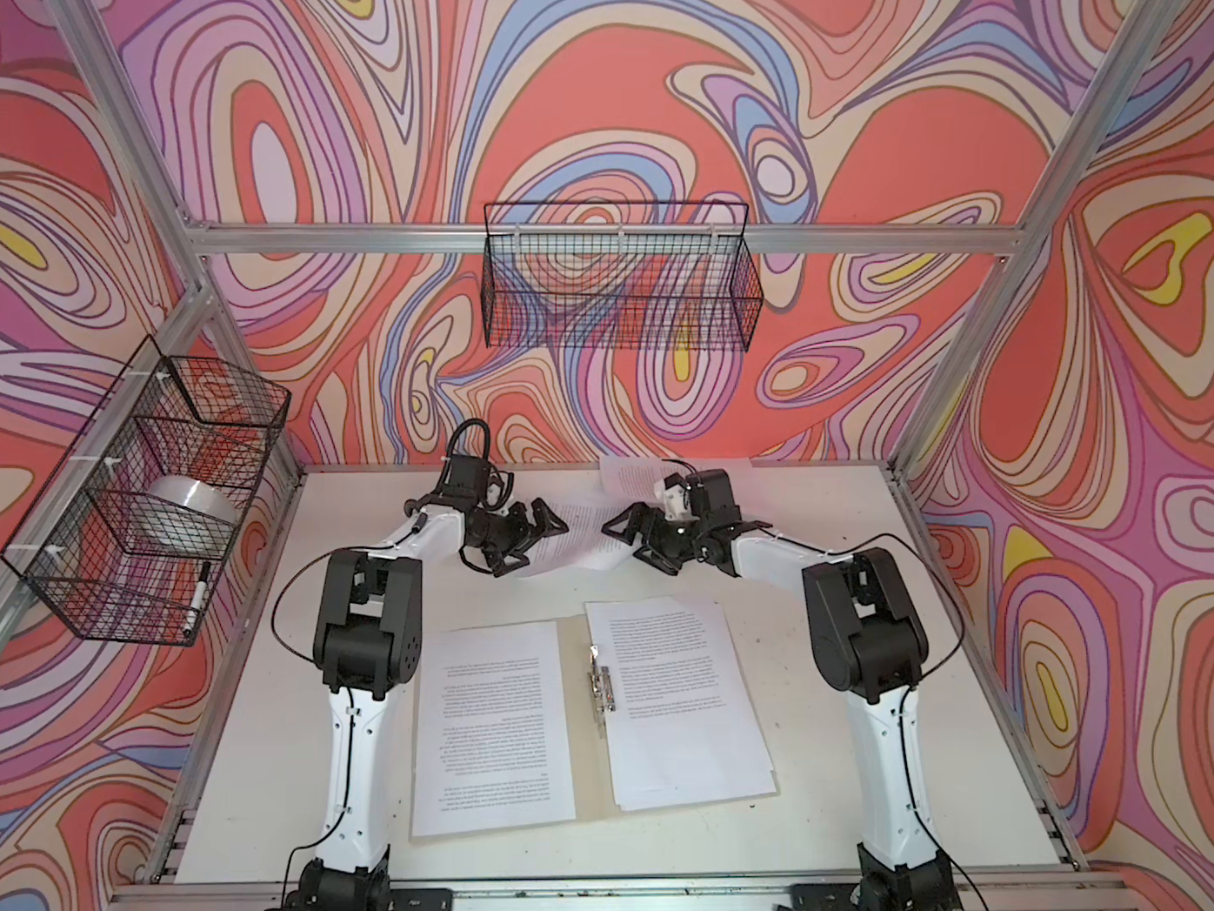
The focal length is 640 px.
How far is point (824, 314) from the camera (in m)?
1.045
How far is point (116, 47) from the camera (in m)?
0.746
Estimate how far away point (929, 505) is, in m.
1.212
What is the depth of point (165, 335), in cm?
86.7
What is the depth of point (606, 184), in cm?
89.8
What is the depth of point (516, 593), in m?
1.072
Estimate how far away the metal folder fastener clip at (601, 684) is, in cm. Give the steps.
True span ≈ 11.4 cm
Endpoints: (596, 644), (606, 725)
Span in pixels = √((606 − 596)² + (725 − 644)²) = 82 px
Distance from the camera = focal length × true span / span in pixels = 640 × 11.4 / 82 = 89.0 cm
